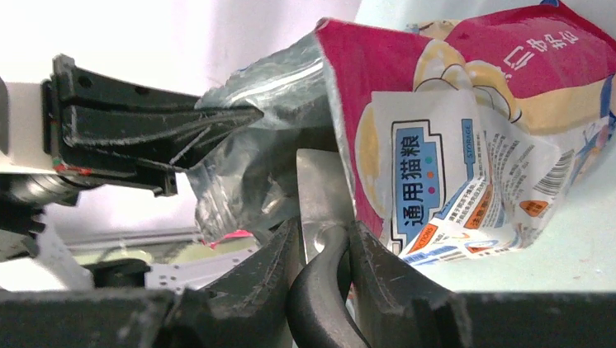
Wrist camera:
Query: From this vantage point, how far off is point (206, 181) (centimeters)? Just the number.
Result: 29.7
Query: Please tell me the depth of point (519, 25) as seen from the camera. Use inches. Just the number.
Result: 10.5
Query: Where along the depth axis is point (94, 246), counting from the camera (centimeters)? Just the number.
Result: 77.6
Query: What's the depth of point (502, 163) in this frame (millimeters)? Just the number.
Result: 255
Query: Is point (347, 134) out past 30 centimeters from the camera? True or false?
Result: false
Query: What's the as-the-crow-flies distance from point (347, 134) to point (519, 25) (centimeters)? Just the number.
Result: 20.5
